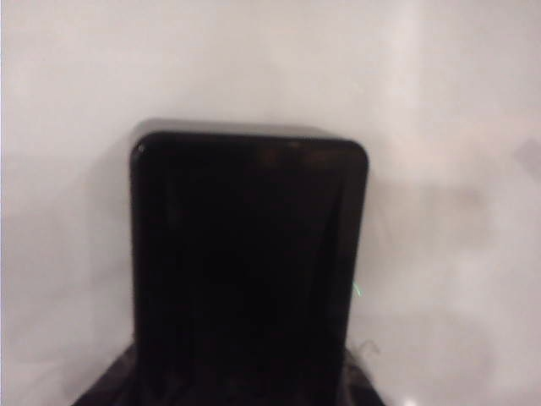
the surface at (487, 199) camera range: 4.5 in
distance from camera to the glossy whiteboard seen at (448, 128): 3.9 in
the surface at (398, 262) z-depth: 4.4 in
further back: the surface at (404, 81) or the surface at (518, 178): The surface at (518, 178)
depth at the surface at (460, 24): 3.5 in
